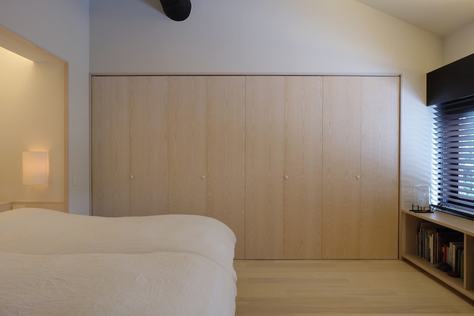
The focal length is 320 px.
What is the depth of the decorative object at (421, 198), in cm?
329.4
